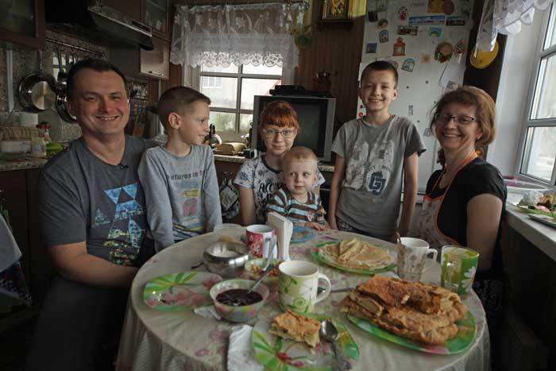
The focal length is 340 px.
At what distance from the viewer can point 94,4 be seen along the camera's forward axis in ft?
7.77

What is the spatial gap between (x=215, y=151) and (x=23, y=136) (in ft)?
5.03

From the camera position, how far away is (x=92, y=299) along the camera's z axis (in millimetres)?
1156

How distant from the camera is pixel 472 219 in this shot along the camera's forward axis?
1.16m

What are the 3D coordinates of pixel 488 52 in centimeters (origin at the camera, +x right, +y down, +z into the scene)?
(136, -86, 216)

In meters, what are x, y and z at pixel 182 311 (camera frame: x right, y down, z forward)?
(-0.21, 0.27, 0.73)

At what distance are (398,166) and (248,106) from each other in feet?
8.51

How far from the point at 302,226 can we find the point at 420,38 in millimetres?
2085

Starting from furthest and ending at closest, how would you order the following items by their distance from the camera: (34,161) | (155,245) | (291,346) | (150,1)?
(150,1)
(34,161)
(155,245)
(291,346)

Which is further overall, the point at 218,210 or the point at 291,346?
the point at 218,210

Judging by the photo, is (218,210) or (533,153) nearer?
(218,210)

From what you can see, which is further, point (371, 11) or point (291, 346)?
point (371, 11)

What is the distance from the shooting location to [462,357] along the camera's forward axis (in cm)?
62

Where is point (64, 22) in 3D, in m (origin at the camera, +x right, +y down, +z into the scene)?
(-1.57, -1.20, 2.47)

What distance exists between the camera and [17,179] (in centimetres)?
201

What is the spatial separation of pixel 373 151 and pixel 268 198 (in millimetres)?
578

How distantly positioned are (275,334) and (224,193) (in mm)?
1344

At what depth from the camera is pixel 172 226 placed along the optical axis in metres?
1.42

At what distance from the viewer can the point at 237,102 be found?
3957mm

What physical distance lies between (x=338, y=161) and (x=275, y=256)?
0.91 metres

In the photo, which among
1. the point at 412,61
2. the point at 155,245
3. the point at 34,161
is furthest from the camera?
the point at 412,61

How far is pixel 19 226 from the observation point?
2.04 metres

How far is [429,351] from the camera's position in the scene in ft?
2.02
